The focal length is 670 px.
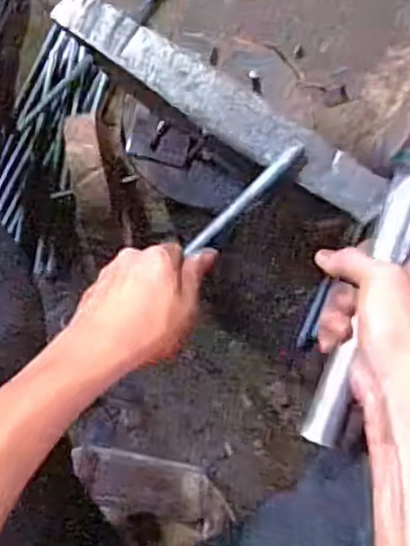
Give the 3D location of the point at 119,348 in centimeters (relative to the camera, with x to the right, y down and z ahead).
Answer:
(-5.8, 4.9, 43.7)

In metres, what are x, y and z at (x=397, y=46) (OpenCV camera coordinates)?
(0.255, -0.308, 0.931)

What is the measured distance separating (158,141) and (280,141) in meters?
0.202

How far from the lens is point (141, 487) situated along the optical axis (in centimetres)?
82.0

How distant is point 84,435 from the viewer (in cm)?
88.0

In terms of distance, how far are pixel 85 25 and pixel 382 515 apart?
1.353 feet

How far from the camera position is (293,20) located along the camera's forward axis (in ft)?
2.940

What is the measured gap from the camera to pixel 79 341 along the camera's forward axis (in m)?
0.431

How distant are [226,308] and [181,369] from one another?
0.102 metres

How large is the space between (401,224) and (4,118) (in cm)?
57.0

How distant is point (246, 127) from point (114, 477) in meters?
0.497

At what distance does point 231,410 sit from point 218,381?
0.135ft

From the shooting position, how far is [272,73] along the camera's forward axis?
0.697 meters

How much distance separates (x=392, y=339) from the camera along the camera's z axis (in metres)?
0.427

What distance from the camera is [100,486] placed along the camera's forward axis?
31.49 inches

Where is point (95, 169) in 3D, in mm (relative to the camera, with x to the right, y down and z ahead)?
(-120, -114, 711)

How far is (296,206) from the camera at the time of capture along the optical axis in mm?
881

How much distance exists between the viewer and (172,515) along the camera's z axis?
2.518 ft
